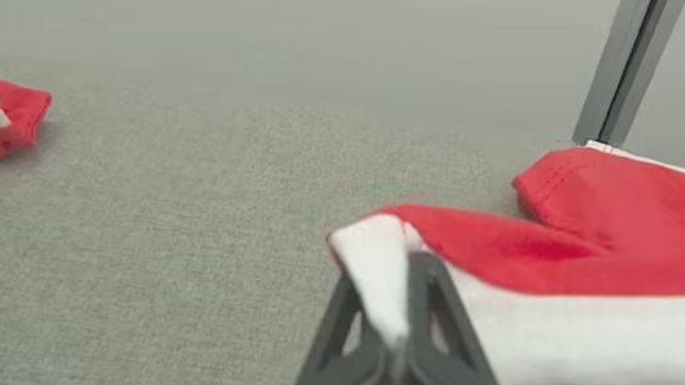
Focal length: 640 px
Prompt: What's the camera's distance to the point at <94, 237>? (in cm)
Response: I'd estimate 26.8 centimeters.

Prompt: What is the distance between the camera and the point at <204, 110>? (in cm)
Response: 37.8 centimeters, roughly.

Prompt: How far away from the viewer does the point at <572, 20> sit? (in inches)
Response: I'd say 25.7 inches.

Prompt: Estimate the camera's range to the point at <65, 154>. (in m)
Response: Somewhere near 0.323 meters.

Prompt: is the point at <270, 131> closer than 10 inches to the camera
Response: Nope

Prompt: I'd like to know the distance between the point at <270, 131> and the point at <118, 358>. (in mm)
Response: roughly 175 millimeters

